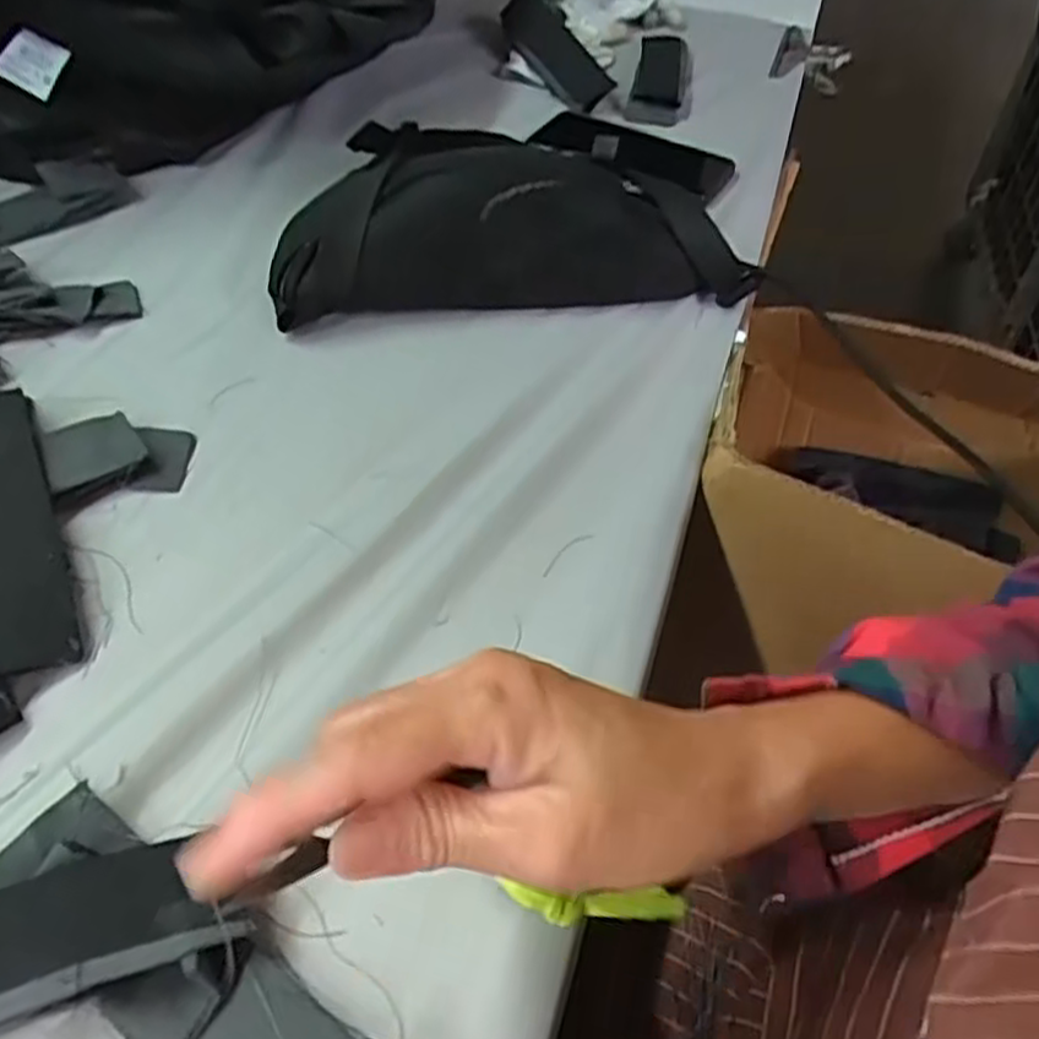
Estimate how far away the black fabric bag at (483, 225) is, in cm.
57.4
